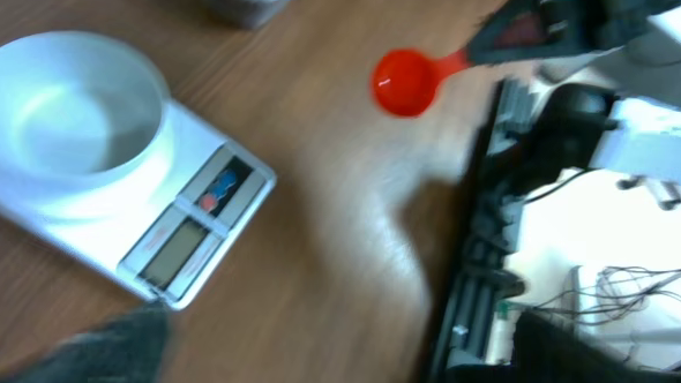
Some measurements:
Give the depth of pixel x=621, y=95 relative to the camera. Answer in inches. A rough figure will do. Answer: 14 inches.
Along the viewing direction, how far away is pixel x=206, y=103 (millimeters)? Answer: 398 millimeters.
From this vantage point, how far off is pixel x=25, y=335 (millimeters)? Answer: 276 millimeters.
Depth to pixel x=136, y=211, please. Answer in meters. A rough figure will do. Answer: 0.31 meters.
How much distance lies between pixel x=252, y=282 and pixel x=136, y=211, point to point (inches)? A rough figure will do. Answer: 5 inches.
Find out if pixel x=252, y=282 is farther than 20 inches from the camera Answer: No.
